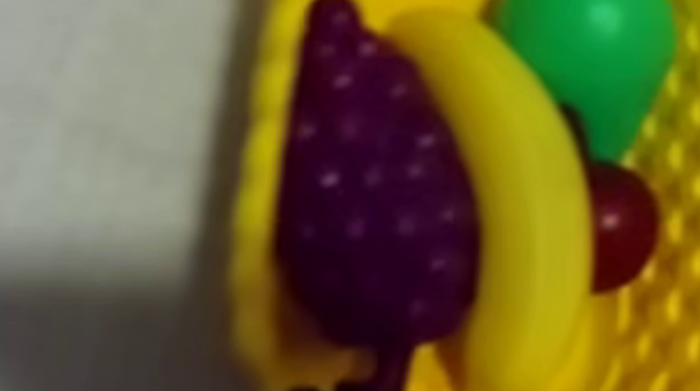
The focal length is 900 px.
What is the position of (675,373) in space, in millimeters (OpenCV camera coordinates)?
(107, 59, 278)

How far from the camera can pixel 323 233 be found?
9.70 inches

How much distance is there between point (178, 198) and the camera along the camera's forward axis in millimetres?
277

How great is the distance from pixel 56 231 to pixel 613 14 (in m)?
0.19

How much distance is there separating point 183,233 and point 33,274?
48 mm

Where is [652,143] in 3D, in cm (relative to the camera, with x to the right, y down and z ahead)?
(11.1, -1.9, 31.7)

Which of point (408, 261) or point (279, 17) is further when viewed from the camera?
point (408, 261)

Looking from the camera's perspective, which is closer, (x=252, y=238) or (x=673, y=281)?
(x=252, y=238)

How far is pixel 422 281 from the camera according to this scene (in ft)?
0.81

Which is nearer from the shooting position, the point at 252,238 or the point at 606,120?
the point at 252,238

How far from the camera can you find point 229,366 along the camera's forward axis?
271mm

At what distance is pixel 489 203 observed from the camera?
26.2cm

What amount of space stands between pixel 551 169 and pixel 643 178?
1.92 inches

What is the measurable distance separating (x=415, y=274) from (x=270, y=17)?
0.09 meters

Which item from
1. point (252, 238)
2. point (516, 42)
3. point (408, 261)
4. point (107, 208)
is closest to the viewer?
point (252, 238)

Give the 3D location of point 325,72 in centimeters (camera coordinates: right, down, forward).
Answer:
(-0.7, -3.5, 25.4)

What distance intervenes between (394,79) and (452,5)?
79 mm

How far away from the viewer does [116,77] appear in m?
0.28

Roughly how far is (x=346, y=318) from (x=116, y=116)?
0.10m

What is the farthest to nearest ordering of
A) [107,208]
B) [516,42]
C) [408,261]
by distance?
[516,42], [107,208], [408,261]

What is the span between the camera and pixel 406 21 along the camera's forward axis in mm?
293

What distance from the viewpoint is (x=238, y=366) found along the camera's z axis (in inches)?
10.69

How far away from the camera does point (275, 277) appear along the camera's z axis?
0.26m
